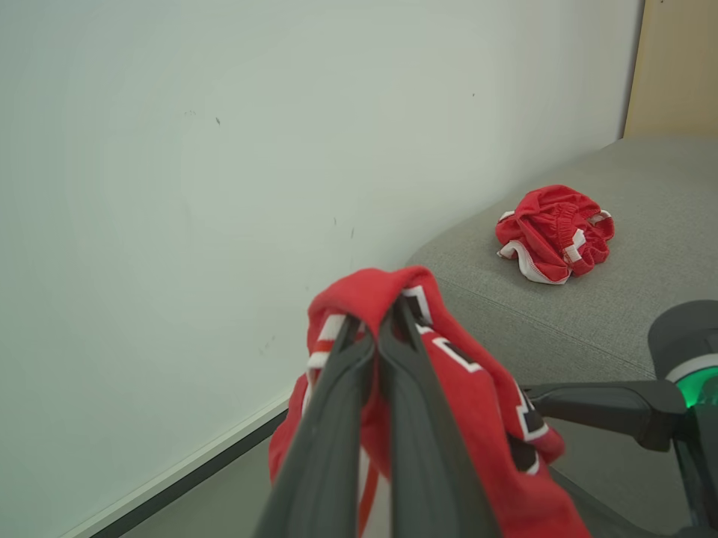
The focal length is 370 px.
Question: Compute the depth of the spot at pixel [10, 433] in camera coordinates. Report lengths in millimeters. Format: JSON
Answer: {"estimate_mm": 465}

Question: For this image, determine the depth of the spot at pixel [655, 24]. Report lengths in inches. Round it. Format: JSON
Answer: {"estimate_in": 41}

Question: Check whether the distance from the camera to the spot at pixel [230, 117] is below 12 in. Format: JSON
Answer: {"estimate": false}

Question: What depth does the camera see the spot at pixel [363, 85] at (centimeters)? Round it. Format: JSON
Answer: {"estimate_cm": 64}

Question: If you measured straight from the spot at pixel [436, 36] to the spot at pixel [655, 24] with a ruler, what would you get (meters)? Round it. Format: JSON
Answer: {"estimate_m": 0.88}

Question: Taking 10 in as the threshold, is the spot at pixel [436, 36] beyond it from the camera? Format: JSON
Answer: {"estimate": true}

